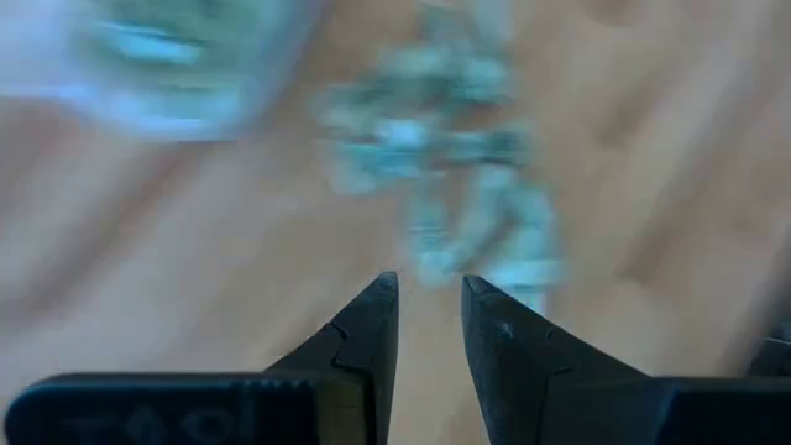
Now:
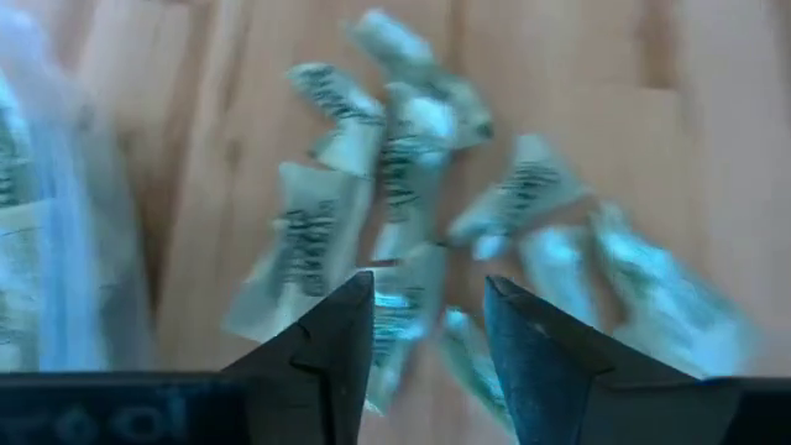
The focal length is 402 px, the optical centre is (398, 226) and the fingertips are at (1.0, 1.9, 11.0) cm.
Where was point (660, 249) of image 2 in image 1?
[551, 210]
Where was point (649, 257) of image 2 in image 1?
[540, 213]
